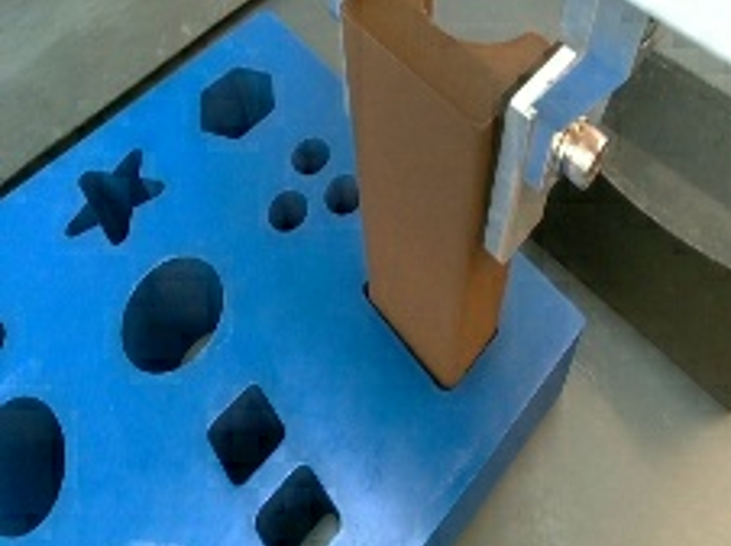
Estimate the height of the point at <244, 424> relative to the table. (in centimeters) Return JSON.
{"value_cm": 3.3}
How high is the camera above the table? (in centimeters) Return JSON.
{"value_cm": 22.6}
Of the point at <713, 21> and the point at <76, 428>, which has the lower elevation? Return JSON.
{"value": "point at <76, 428>"}
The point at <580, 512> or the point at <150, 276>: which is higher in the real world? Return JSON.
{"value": "point at <150, 276>"}
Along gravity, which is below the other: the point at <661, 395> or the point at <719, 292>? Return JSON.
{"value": "point at <661, 395>"}
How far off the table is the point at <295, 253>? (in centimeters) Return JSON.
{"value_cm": 4.8}
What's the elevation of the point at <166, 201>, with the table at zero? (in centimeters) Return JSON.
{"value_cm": 4.7}
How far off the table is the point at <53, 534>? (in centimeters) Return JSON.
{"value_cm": 4.9}
